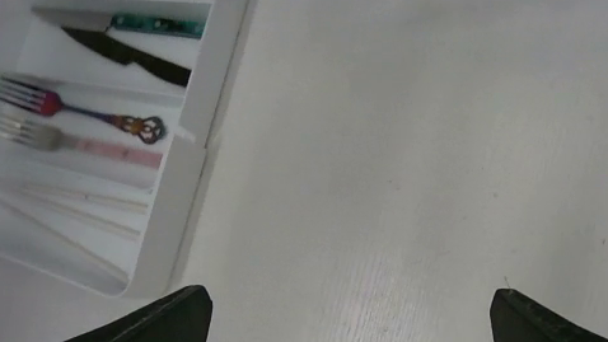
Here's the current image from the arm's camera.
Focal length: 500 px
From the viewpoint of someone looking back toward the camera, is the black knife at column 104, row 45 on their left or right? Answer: right
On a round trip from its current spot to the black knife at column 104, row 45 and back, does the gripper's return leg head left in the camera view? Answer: no
